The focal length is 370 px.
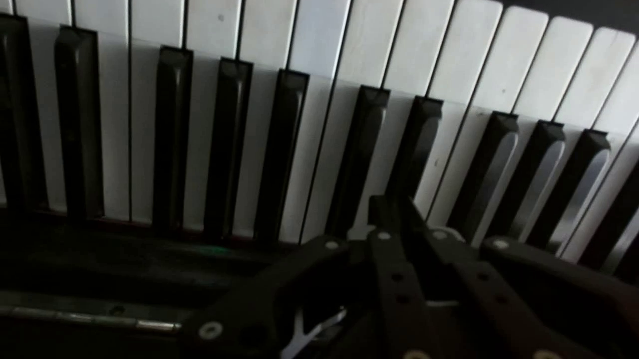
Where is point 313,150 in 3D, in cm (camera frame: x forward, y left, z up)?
(19.1, 0.4, 1.6)

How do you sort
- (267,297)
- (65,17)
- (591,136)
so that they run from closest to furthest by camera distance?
(267,297) < (65,17) < (591,136)

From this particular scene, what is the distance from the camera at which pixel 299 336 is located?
10.7 cm

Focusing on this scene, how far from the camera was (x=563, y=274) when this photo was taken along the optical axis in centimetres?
10.4

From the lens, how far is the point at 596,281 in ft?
0.332

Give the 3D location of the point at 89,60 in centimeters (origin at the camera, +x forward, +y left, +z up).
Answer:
(16.3, 10.3, 5.4)

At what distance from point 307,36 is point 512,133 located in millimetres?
111

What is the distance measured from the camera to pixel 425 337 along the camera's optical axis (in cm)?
7.4

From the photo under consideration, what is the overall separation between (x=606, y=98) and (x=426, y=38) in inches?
4.03

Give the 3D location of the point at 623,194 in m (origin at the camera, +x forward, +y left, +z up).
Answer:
(0.212, -0.174, -0.008)

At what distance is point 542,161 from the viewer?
190 mm

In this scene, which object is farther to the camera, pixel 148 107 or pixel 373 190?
pixel 373 190

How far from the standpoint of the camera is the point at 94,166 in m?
0.185

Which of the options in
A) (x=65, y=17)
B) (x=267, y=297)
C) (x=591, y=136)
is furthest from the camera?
(x=591, y=136)

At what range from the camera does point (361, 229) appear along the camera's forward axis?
203 millimetres

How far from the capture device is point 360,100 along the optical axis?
179 mm

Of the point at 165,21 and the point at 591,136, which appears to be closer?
the point at 165,21

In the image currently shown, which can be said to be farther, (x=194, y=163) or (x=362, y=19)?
(x=194, y=163)

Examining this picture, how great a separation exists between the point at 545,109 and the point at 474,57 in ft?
0.164

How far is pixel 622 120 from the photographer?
0.639ft

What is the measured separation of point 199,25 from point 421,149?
12.0 centimetres

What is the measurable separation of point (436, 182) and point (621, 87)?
10.3 cm

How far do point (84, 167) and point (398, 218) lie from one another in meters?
0.151
